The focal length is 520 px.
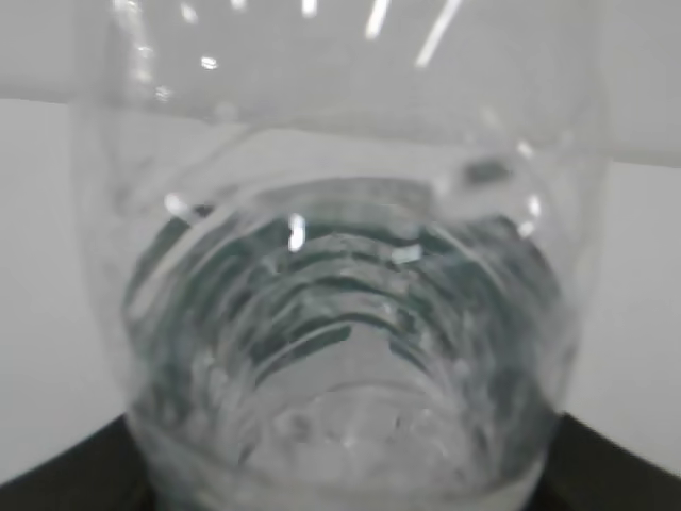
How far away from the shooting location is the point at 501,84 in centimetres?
35.4

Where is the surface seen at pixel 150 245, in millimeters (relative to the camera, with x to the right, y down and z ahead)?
(-100, 5, 271)

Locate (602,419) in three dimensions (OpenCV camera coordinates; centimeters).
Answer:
(9.6, 6.8, 19.4)

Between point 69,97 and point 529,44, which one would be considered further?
point 69,97

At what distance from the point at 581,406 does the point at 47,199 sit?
29.9 centimetres

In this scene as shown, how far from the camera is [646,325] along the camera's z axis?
235 mm

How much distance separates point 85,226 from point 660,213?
1.078ft

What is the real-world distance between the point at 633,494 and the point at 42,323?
0.236m

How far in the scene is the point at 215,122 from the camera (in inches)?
15.71

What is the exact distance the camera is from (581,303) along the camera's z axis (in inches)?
9.72

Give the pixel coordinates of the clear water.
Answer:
(341, 352)

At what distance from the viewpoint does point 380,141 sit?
0.384 meters

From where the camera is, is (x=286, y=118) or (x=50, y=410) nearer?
(x=50, y=410)

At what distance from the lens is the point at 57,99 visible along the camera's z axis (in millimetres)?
440

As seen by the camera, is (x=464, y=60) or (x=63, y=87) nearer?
(x=464, y=60)

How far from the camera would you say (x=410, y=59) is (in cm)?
35.1

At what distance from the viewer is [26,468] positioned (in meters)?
0.174
